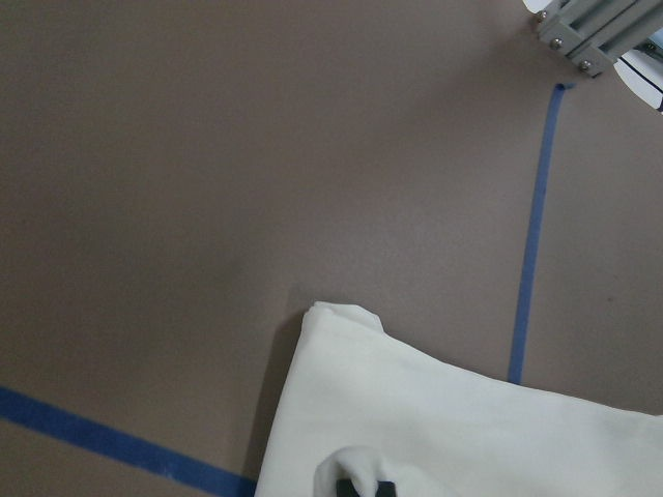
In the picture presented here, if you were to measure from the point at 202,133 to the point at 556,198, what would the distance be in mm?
251

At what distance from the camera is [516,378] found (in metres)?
0.284

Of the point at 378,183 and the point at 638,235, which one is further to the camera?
the point at 638,235

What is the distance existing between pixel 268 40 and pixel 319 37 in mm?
35

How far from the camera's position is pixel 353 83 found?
0.302 meters

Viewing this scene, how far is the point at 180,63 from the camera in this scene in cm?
25.7

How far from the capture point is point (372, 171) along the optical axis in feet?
0.942

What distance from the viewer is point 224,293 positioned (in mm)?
229

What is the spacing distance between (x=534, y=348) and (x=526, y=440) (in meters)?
0.055

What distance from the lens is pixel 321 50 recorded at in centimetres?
30.0

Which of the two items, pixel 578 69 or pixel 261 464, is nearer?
pixel 261 464

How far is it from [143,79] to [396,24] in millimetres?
181

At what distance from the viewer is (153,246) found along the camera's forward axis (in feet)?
0.729

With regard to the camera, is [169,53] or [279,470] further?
[169,53]

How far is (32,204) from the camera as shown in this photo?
20.7 cm

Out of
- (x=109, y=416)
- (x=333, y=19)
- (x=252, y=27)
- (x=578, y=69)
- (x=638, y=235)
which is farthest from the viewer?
(x=578, y=69)

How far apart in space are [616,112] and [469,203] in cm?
20.7

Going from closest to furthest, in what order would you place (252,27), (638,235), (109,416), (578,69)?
1. (109,416)
2. (252,27)
3. (638,235)
4. (578,69)

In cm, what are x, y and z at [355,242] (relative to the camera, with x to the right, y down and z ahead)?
(1.3, -0.5, 26.7)

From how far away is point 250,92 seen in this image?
0.884 feet

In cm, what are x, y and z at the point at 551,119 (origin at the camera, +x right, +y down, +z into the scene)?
(17.0, -10.2, 37.3)

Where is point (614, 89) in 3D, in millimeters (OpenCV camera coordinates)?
(248, -142, 422)

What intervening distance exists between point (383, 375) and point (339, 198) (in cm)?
9.9
